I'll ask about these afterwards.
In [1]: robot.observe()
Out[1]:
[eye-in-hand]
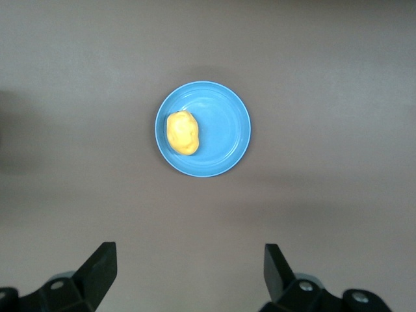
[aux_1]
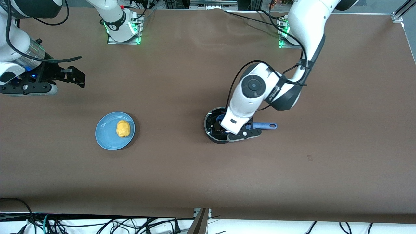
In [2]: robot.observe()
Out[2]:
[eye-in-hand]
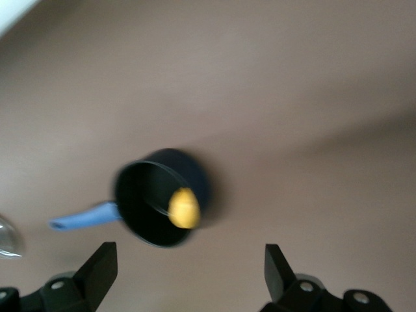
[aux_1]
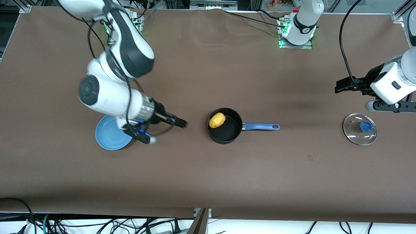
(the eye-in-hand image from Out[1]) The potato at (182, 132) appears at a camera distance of 49 centimeters.
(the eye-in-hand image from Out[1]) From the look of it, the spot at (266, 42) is 52 centimeters from the camera.
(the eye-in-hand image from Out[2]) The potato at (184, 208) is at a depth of 44 centimeters.
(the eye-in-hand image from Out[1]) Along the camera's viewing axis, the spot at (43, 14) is 50 centimeters out.
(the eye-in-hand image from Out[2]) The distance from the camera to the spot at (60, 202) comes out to 66 centimeters.
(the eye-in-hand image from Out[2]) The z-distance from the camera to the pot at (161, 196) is 52 centimeters.
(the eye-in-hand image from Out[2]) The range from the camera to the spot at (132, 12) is 42 centimeters.
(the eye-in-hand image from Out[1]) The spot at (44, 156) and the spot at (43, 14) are 29 centimeters apart.
